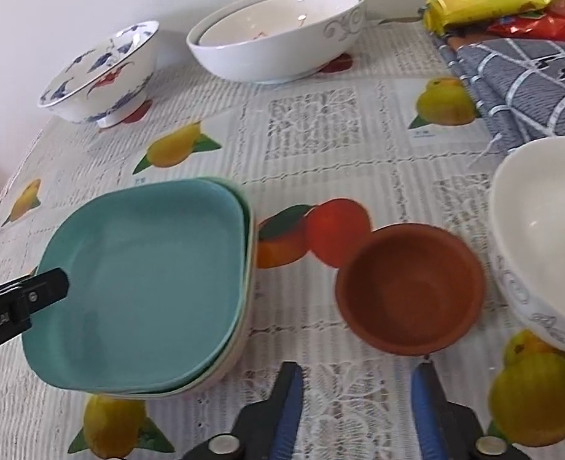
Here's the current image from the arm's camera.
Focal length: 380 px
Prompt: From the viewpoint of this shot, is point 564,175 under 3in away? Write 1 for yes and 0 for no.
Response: 0

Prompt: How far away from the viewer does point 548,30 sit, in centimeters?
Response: 29.3cm

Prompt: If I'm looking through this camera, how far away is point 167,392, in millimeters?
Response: 164mm

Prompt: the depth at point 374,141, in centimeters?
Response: 28.0cm

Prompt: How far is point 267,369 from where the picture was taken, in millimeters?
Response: 194mm

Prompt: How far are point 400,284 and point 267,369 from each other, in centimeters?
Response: 8.4cm

